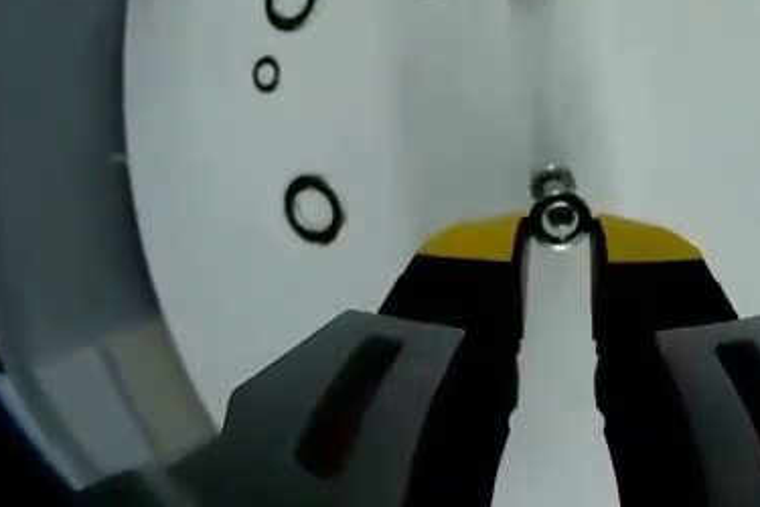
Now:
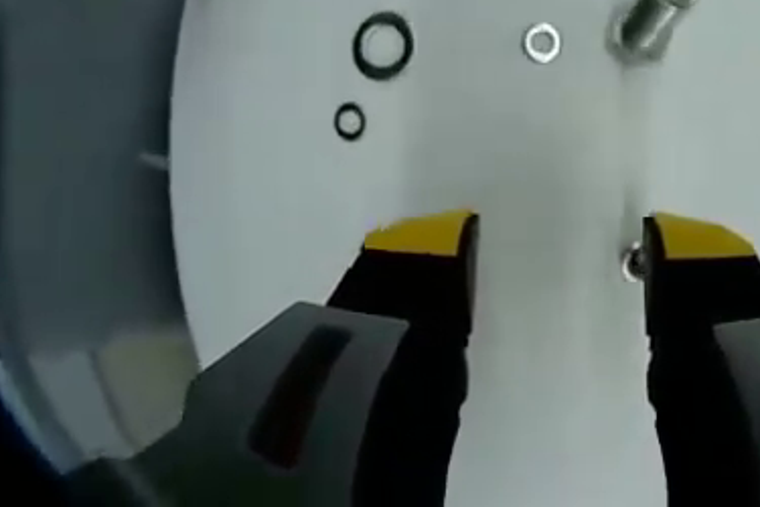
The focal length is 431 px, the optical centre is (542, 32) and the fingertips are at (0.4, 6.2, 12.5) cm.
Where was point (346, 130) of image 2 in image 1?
[263, 83]
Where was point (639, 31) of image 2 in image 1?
out of view
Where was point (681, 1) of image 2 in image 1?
out of view
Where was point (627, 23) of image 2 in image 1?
out of view
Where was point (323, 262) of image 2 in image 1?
[258, 219]
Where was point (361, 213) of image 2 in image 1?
[284, 164]
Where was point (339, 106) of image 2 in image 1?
[256, 61]
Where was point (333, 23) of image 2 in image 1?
out of view
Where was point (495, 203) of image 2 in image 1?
[403, 140]
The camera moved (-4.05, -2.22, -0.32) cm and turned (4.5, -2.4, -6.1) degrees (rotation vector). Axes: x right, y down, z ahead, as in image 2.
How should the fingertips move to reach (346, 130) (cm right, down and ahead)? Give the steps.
Same point in image 1: (263, 83)
Lens distortion: too large to triangulate
Estimated depth ≈ 19.7 cm
Right of the camera ≈ -9.9 cm
Down from the camera ≈ 5.0 cm
Offset = (right, down, depth) - fingertips = (-9.9, 5.0, 19.7) - (0.4, 6.2, 12.5) = (-10.3, -1.2, 7.2) cm
Would the fingertips close on that exact spot? no
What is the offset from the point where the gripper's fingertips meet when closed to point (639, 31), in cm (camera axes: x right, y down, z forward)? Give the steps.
Same point in image 1: out of view, so can't triangulate
Estimated depth ≈ 17.8 cm
Right of the camera = (x - centre x) × depth / focal length = (639 - 542) × 17.8 / 431 = 4.0 cm
Down from the camera = (y - centre y) × depth / focal length = (31 - 32) × 17.8 / 431 = 0.0 cm
Offset = (right, down, depth) - fingertips = (4.0, 0.0, 17.8) - (0.4, 6.2, 12.5) = (3.6, -6.2, 5.3) cm
Would the fingertips close on that exact spot? no
